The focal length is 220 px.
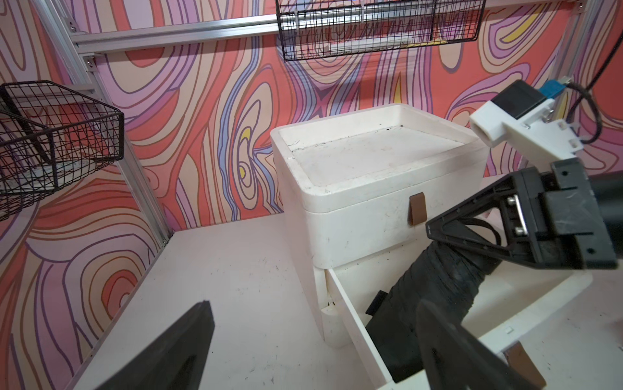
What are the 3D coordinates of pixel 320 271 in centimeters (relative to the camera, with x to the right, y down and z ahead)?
(0.9, 9.3, 27.3)

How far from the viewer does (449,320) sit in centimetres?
8.0

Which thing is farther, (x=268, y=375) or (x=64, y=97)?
(x=64, y=97)

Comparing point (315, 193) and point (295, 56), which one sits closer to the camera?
point (315, 193)

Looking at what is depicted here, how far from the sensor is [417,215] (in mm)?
262

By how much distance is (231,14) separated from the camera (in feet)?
1.61

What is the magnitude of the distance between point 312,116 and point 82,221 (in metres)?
0.56

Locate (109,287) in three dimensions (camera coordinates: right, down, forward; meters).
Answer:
(-0.451, 0.198, 0.481)

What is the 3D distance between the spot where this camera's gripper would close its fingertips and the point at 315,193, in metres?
0.13

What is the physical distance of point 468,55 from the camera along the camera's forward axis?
59.0 cm

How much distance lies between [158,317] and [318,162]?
414mm

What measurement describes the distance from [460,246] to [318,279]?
162 mm

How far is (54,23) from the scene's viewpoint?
432 millimetres

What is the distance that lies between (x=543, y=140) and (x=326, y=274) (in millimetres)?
239

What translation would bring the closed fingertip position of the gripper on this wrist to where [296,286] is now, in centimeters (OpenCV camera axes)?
(-3.4, 12.8, 34.1)

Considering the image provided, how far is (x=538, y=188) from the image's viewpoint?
16.0 centimetres

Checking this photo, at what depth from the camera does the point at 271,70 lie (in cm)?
54.9

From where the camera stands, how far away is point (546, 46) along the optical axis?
1.961ft

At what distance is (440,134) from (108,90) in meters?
0.71

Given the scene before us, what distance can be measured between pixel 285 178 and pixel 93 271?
1.562ft

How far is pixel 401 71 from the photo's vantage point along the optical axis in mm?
591

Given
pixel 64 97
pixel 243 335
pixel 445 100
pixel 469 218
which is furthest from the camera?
pixel 445 100

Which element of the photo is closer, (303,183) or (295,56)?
(303,183)

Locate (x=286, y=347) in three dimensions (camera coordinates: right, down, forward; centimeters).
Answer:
(-4.2, 22.8, 34.1)

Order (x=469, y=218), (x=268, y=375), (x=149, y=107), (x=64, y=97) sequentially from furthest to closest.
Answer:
(x=149, y=107)
(x=64, y=97)
(x=268, y=375)
(x=469, y=218)

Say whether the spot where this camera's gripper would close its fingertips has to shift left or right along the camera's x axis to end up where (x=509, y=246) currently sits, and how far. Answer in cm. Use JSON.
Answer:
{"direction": "right", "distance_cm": 15.3}

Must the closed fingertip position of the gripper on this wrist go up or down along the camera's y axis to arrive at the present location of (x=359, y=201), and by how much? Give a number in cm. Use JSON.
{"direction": "up", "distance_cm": 4.1}
